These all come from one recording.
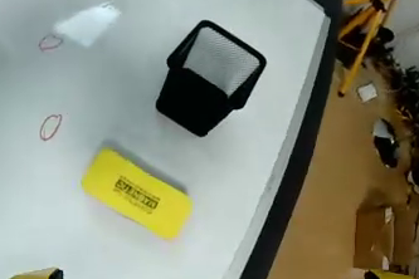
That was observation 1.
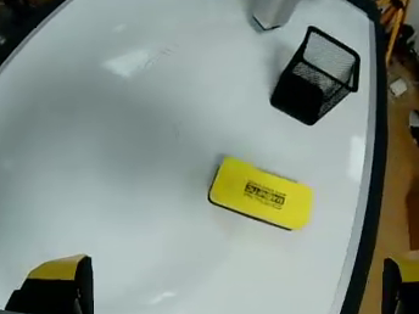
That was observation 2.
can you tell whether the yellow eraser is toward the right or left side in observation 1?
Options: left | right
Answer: left
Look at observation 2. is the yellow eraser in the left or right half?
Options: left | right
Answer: right
